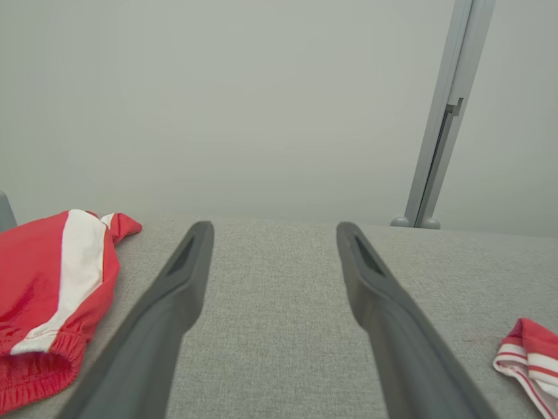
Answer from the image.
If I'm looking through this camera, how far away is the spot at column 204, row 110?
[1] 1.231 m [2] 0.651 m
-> [2] 0.651 m
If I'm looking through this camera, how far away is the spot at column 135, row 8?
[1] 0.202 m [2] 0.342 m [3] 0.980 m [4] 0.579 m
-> [4] 0.579 m
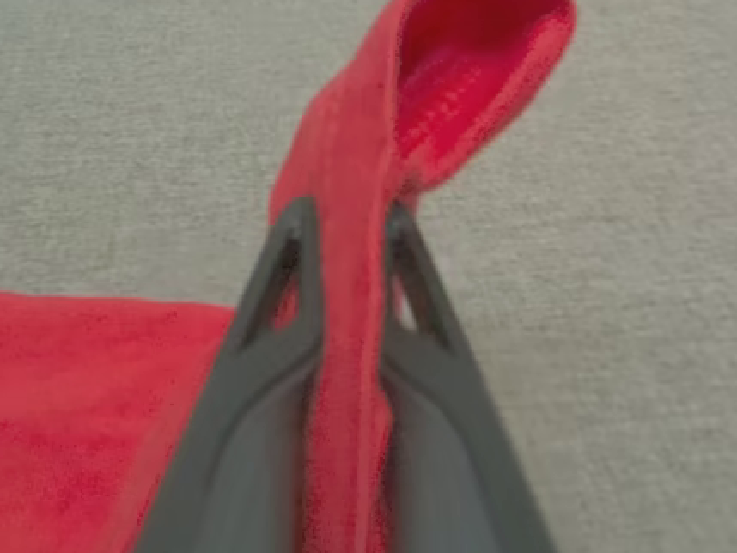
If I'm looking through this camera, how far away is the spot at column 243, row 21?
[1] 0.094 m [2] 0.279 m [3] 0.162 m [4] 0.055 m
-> [2] 0.279 m
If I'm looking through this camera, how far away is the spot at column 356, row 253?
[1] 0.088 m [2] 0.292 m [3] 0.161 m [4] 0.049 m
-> [1] 0.088 m
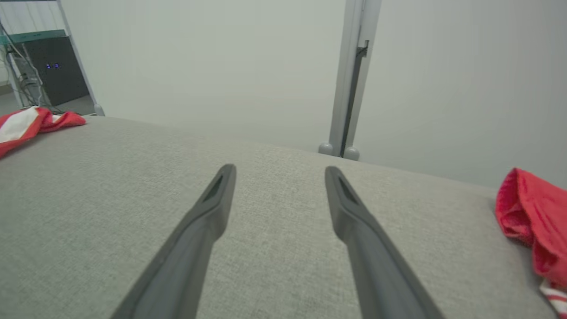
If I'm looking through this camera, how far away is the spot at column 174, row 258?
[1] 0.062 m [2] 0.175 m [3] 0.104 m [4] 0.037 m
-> [1] 0.062 m
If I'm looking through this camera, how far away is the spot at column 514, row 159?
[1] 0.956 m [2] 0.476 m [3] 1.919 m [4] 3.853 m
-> [2] 0.476 m
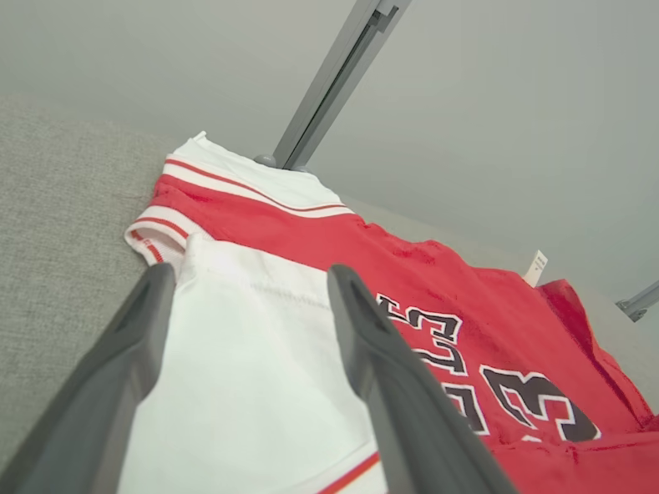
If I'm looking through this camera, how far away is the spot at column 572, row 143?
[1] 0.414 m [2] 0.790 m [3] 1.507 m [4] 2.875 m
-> [2] 0.790 m
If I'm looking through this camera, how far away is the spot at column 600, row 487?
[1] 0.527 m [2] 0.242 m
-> [2] 0.242 m
